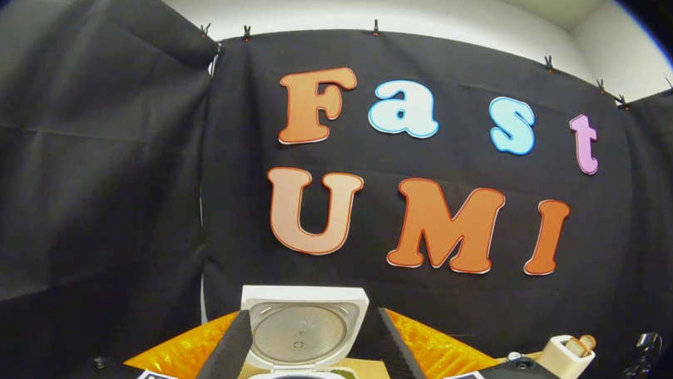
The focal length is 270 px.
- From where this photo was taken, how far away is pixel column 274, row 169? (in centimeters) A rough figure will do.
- approximately 88 cm
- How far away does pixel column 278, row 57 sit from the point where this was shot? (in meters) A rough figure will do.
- approximately 0.92 m
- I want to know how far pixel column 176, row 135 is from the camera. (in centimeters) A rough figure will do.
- approximately 77 cm
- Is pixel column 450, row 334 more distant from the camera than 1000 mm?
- no
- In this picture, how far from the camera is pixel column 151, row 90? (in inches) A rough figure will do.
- approximately 25 in
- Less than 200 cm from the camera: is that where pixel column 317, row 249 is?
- yes
